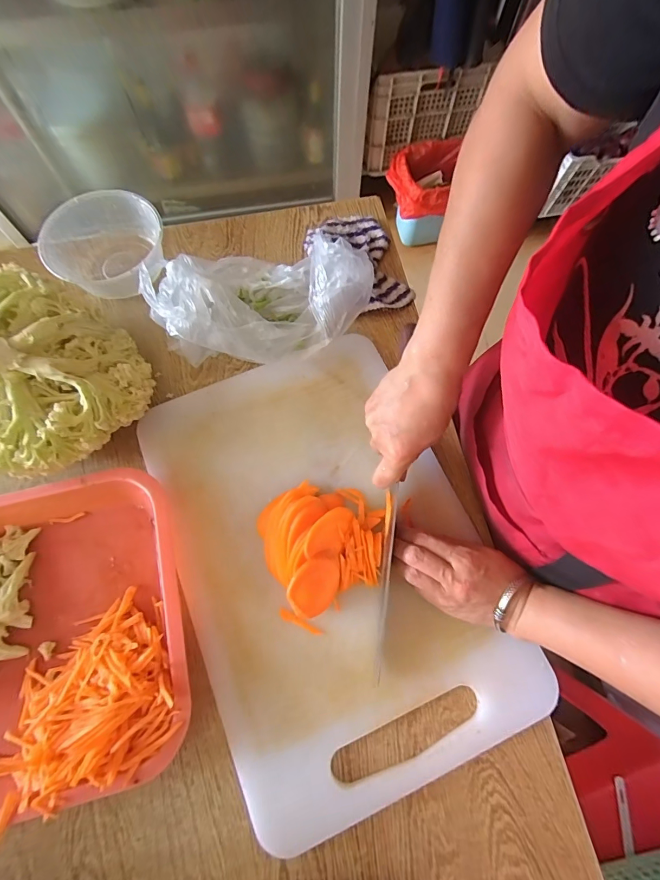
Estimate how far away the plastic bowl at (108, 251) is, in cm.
50.8
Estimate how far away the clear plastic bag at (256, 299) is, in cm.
46.1
